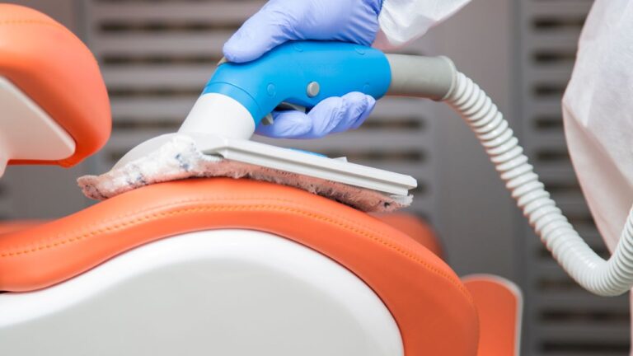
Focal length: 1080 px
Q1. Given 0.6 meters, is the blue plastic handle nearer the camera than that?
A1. no

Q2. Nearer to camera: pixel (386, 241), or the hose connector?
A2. pixel (386, 241)

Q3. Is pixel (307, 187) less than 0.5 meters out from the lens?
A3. no

